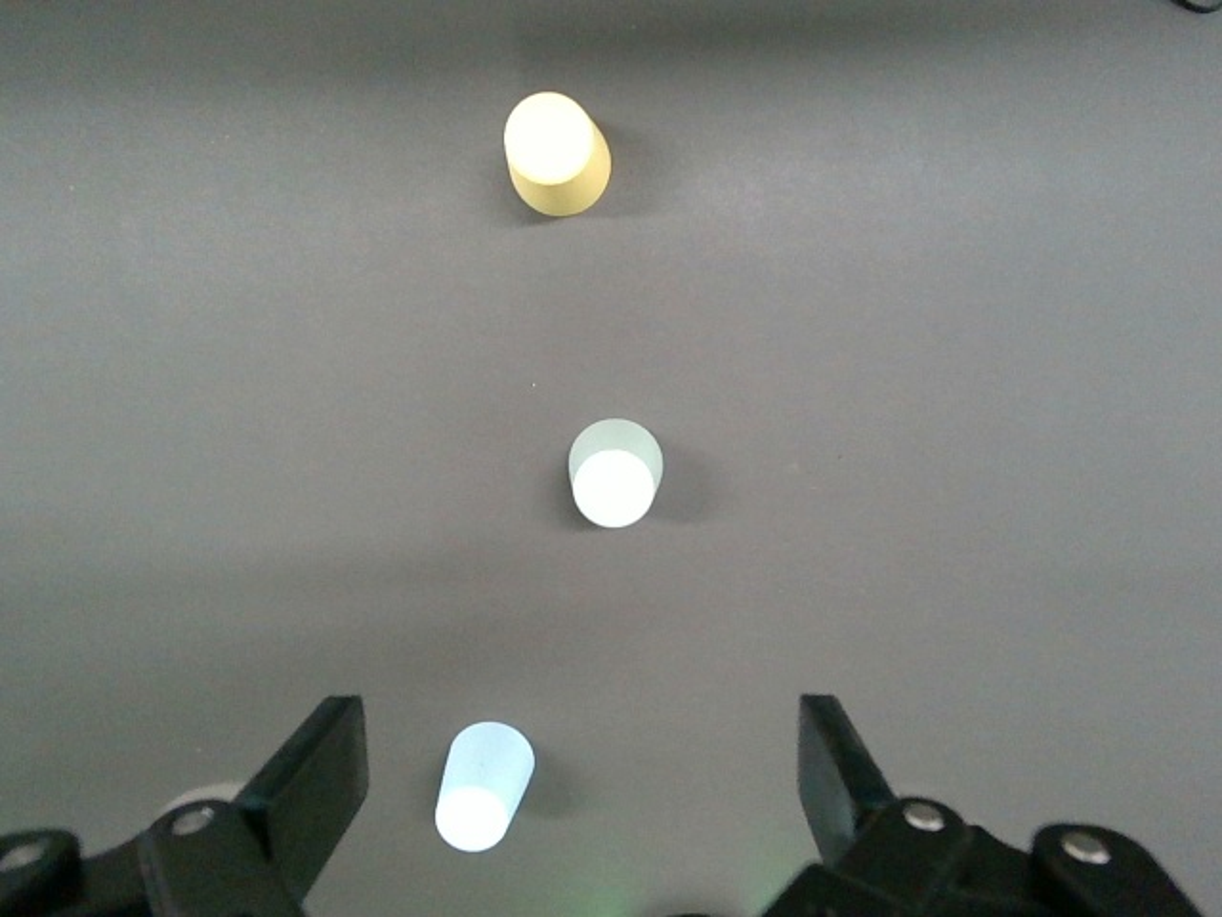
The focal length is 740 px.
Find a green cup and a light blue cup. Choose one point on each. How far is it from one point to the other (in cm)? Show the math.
Green cup: pixel (615, 472), depth ≈ 51.4 cm
Light blue cup: pixel (484, 786), depth ≈ 57.8 cm
Gap across the image ≈ 26.8 cm
Depth gap = 57.8 - 51.4 = 6.4 cm
Total distance = √(gap across the image² + depth gap²) = √(26.8² + 6.4²) = 27.6 cm
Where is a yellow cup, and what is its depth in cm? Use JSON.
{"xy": [556, 153], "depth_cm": 47.4}
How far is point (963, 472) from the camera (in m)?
0.60
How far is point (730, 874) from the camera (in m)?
0.68
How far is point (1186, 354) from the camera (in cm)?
57.9
